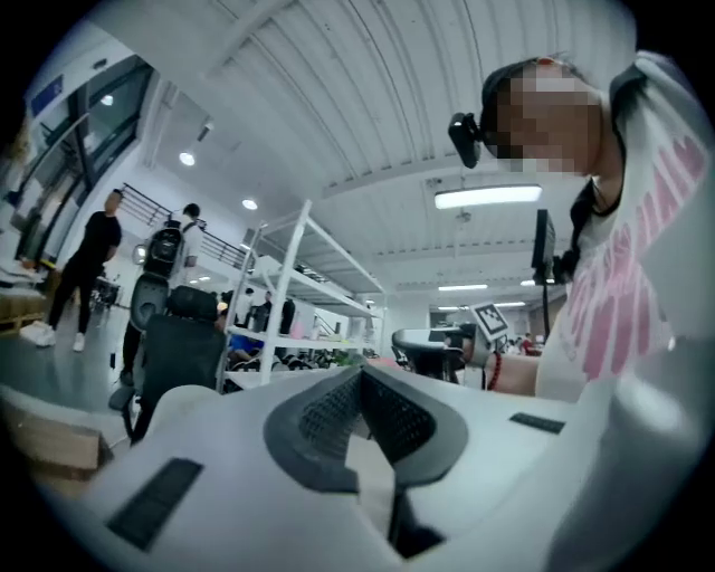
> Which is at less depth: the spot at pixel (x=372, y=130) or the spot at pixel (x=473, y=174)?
the spot at pixel (x=372, y=130)
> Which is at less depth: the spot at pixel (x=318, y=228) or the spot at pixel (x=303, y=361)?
the spot at pixel (x=318, y=228)
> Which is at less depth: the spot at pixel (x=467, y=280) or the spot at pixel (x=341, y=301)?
the spot at pixel (x=341, y=301)
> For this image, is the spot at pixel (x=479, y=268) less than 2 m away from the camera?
no
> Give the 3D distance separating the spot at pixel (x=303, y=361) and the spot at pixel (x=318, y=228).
~1.69 m
